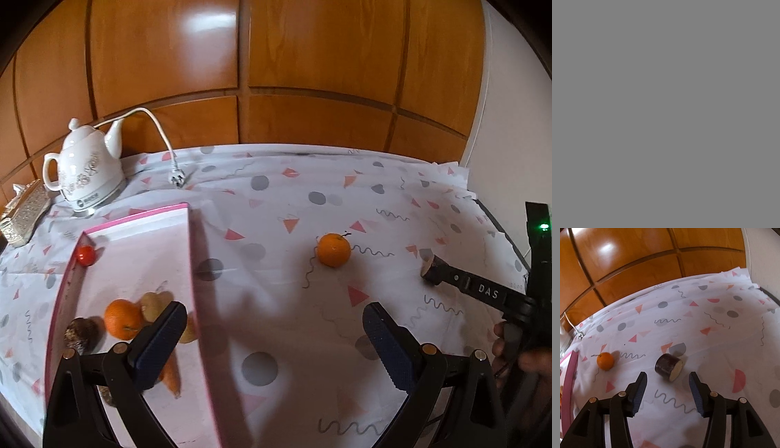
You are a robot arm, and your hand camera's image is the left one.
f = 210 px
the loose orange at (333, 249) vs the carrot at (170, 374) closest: The carrot
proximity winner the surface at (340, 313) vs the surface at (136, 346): The surface at (136, 346)
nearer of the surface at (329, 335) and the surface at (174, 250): The surface at (329, 335)
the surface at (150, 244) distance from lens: 249 mm
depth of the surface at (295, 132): 453 mm
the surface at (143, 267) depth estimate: 222 mm
